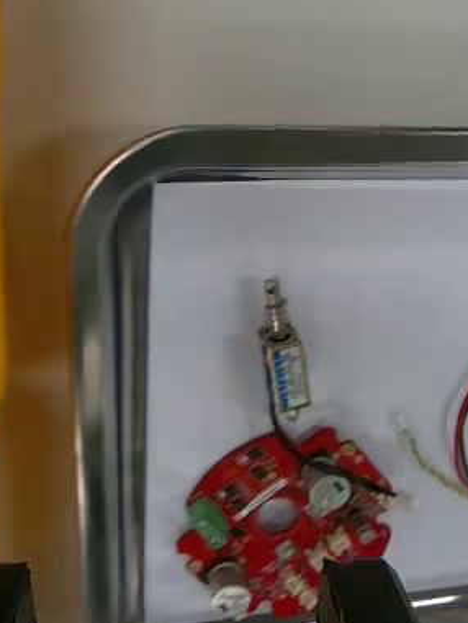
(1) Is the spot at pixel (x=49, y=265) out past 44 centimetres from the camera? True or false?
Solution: False.
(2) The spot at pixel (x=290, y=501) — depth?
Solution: It's roughly 28.2 centimetres from the lens.
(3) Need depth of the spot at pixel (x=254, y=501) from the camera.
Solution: 27.9 centimetres or so.
